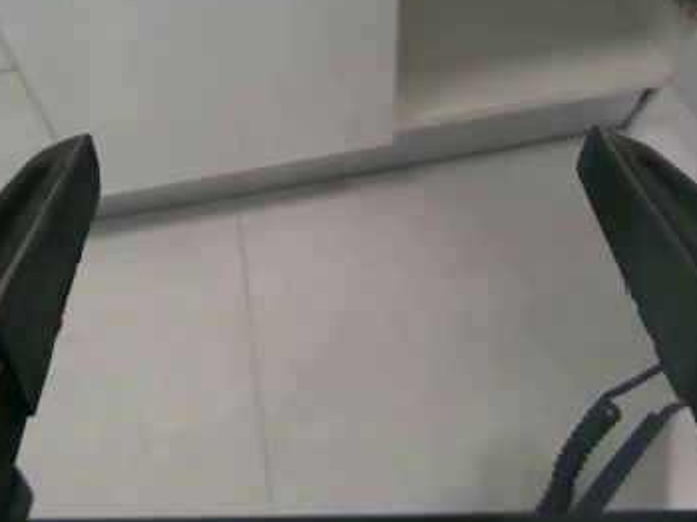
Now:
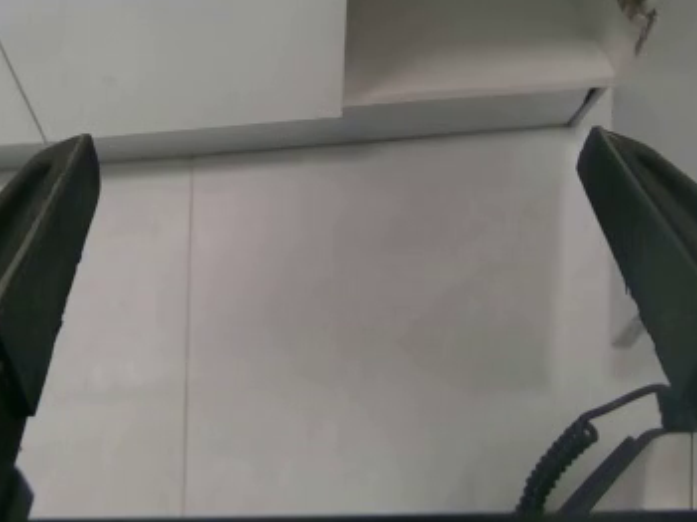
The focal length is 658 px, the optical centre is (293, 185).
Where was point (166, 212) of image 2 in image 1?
[218, 258]
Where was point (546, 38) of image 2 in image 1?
[595, 41]
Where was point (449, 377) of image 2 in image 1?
[538, 410]
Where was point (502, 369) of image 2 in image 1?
[593, 396]
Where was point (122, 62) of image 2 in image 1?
[166, 112]
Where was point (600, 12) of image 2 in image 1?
[652, 11]
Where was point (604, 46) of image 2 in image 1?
[659, 45]
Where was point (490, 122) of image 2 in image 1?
[543, 132]
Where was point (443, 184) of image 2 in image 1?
[501, 202]
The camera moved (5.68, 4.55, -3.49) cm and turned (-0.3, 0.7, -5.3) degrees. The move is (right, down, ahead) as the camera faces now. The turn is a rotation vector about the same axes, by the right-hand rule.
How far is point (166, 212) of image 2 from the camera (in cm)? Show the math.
Match in image 1: (218, 258)
Lens distortion: small
With the camera's turn undone = (218, 258) rotated by (0.3, -0.7, 5.3) degrees = (204, 247)
Parallax in x = 204 - 166 = 38 px
Pixels from centre = 204 - 293 = -89 px
Depth = (focal length * move right - pixels from centre * move ahead) / parallax = (658 * 5.68 - (-89) * (-3.49)) / 38 = (3737.44 - 310.61) / 38 = 3426.83 / 38 = 90.2 cm
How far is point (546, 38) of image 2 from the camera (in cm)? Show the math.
Match in image 1: (595, 41)
Lens distortion: small
With the camera's turn undone = (595, 41) rotated by (0.3, -0.7, 5.3) degrees = (598, 66)
Parallax in x = 598 - 546 = 52 px
Pixels from centre = 598 - 293 = 305 px
Depth = (focal length * move right - pixels from centre * move ahead) / parallax = (658 * 5.68 - 305 * (-3.49)) / 52 = (3737.44 - (-1064.45)) / 52 = 4801.89 / 52 = 92.3 cm
